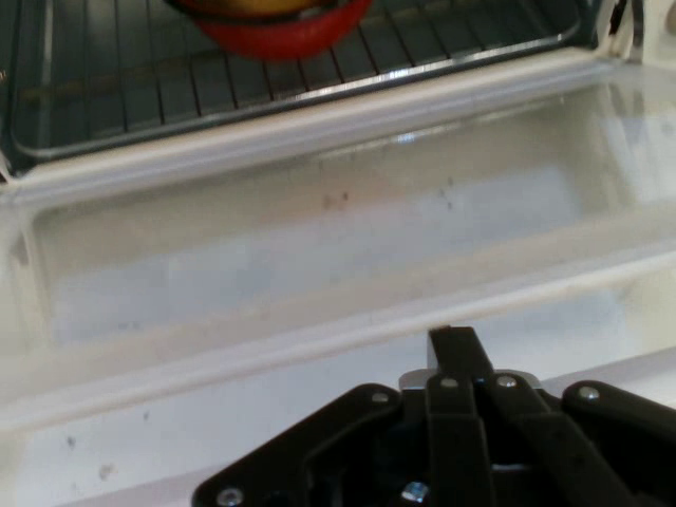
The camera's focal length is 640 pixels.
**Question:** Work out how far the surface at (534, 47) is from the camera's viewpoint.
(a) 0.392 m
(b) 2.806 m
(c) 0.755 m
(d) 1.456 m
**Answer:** a

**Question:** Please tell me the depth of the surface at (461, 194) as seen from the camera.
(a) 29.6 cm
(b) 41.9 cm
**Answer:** b

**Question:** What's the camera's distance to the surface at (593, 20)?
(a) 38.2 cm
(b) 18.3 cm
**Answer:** a

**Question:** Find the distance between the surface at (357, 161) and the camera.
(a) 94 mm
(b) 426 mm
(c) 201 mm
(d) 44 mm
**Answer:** b

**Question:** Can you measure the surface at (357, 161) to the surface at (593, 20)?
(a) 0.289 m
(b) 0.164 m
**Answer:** b

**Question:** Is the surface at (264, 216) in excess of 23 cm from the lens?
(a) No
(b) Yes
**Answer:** b

